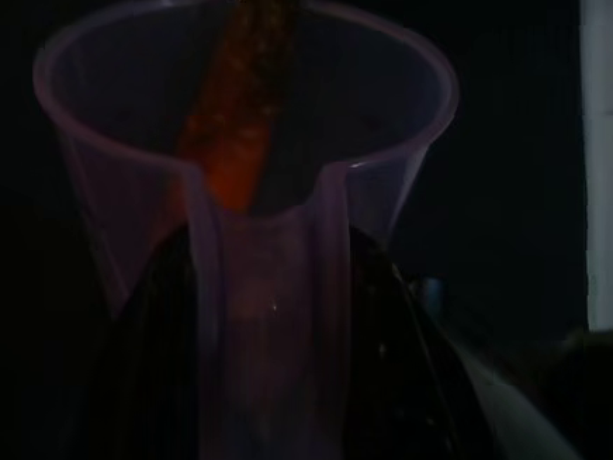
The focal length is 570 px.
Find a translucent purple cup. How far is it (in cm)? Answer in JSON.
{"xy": [272, 310], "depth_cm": 8.6}
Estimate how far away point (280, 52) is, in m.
0.155
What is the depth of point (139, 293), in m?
0.081
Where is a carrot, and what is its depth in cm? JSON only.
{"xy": [246, 99], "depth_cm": 15.6}
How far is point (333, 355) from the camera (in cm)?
8.2
